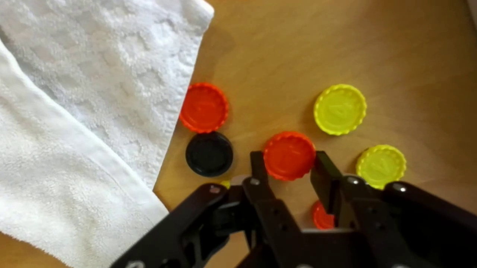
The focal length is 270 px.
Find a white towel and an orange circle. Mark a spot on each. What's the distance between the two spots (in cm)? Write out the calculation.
White towel: pixel (93, 93), depth: about 16.2 cm
Orange circle: pixel (290, 149), depth: about 17.2 cm
Difference in the image plane: about 12.3 cm
Depth difference = 17.2 - 16.2 = 1.0 cm
Distance = sqrt(difference in the image plane^2 + depth difference^2) = sqrt(12.3^2 + 1.0^2) = 12.3 cm
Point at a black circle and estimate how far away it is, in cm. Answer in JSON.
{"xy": [209, 153], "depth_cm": 18.1}
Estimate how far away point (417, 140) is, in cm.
18.2
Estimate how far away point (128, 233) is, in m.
0.196
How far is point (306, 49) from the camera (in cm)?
16.0
